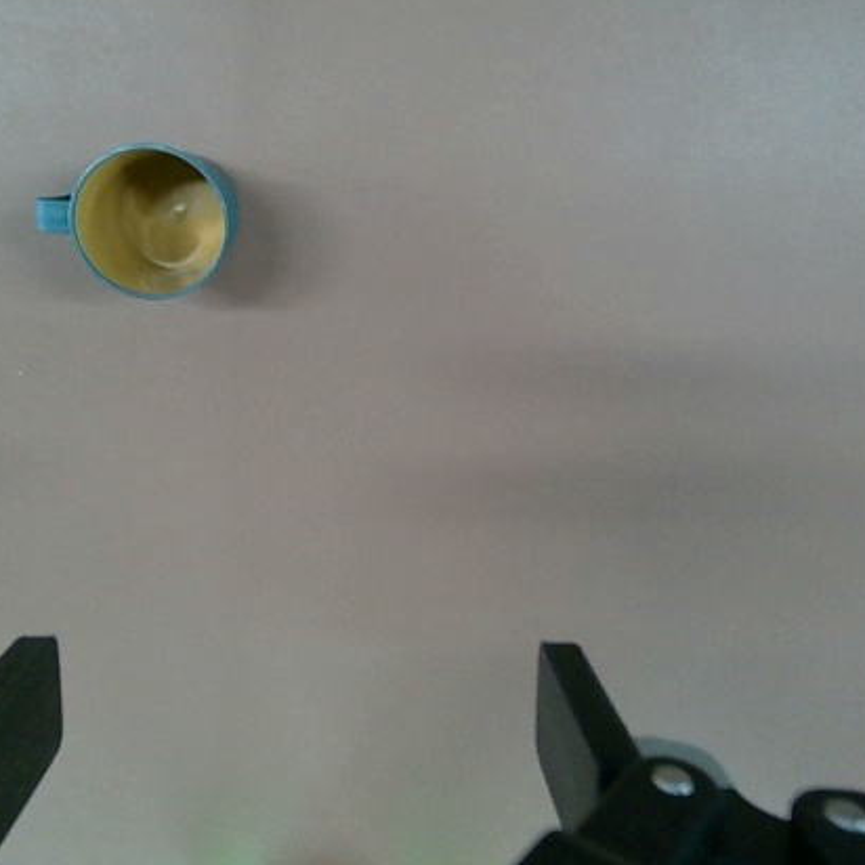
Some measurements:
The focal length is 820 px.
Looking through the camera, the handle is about 43.5 centimetres away.
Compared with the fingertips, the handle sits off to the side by 15.1 centimetres left.
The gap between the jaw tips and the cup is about 40.8 centimetres.
